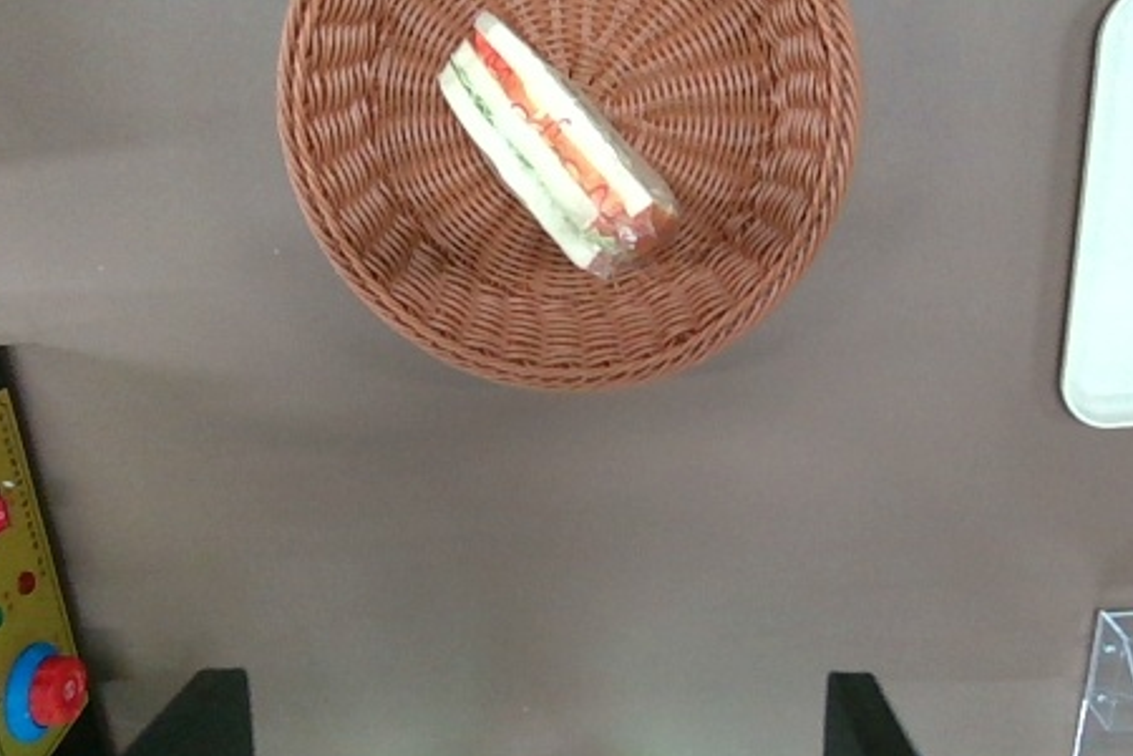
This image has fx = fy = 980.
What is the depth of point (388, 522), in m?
0.635
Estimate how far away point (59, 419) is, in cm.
60.3
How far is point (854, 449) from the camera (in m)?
0.624
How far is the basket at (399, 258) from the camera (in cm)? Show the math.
Actual size ≈ 28.9 cm
Edge pixels: (281, 130), (855, 52)
Size in pixels = √((855 - 281)² + (130 - 52)²) = 579 px
Distance = focal length · actual size / size in pixels = 980 · 28.9 / 579 = 48.9 cm
